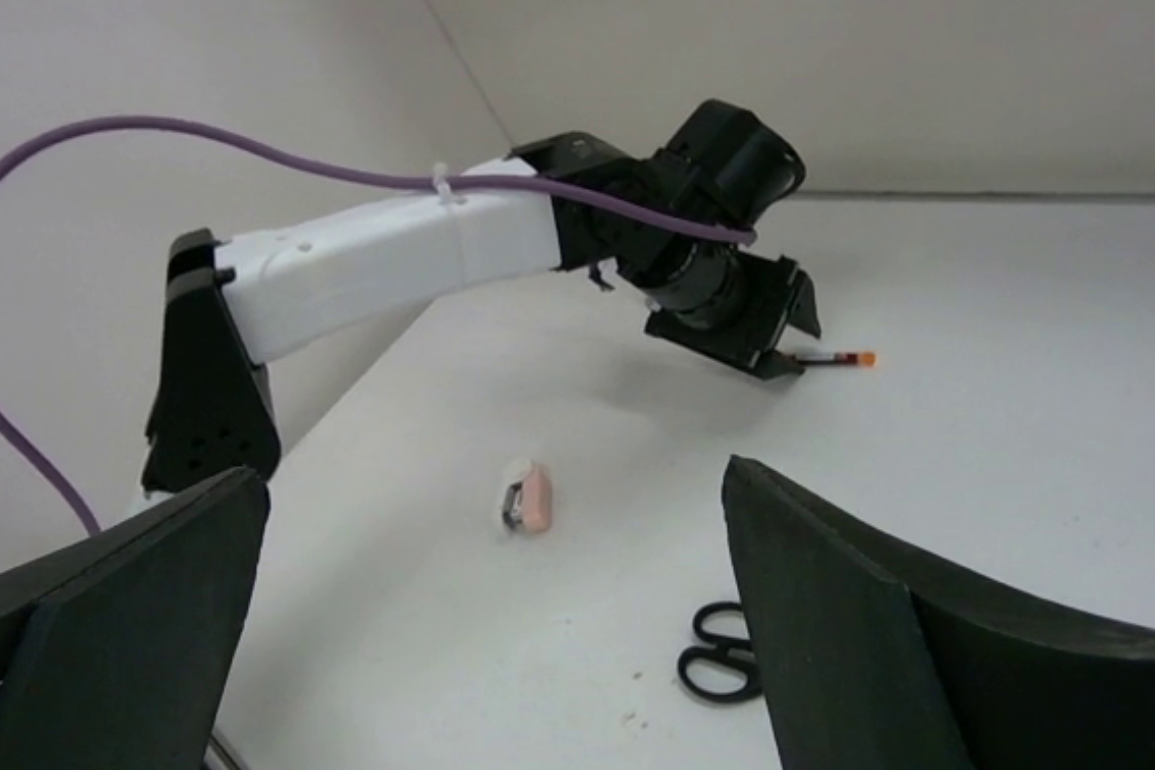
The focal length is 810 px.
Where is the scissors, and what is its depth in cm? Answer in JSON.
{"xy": [728, 650], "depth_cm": 49.1}
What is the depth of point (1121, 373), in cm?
50.3
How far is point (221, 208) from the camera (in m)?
0.86
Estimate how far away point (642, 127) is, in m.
0.91
